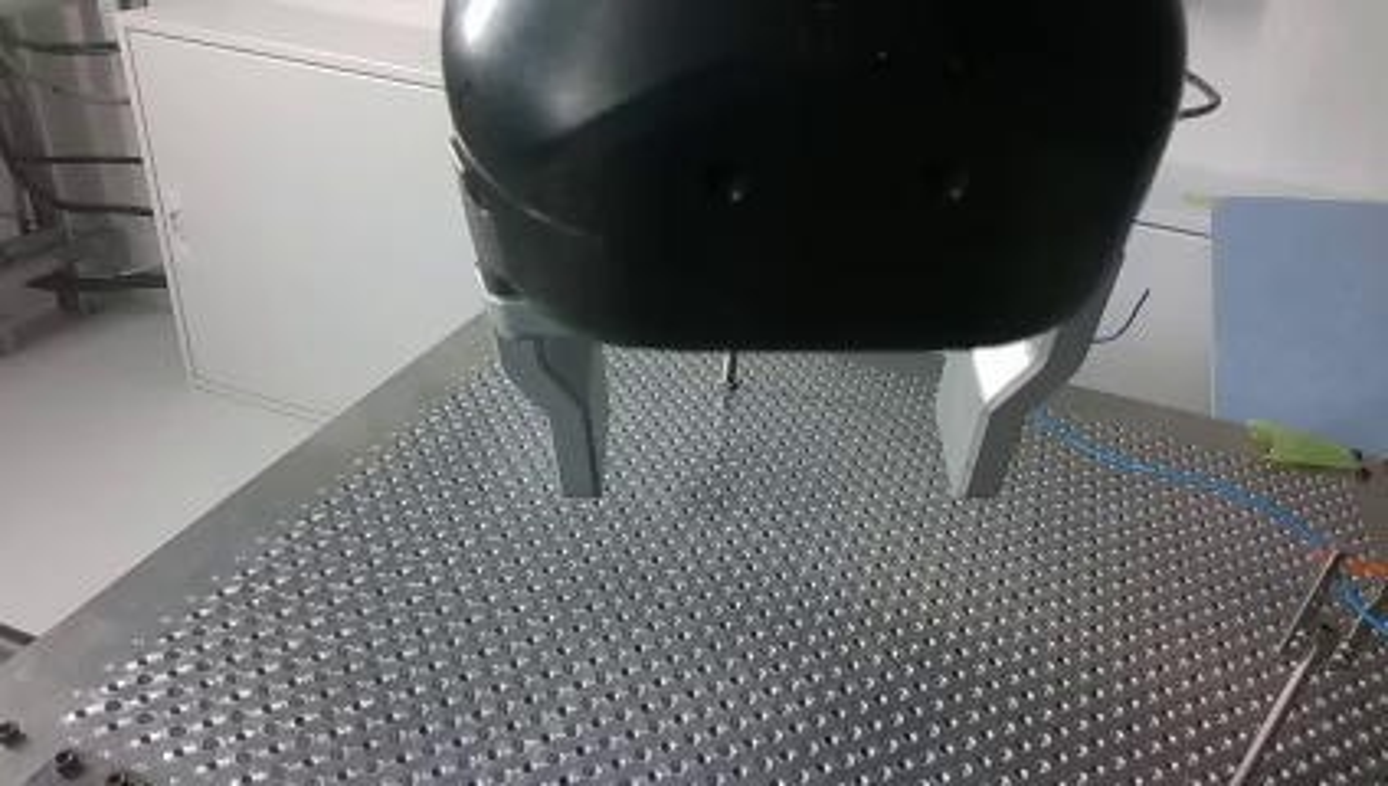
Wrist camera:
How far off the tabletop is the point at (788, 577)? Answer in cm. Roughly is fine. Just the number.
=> 0
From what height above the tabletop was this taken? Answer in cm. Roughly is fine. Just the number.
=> 43
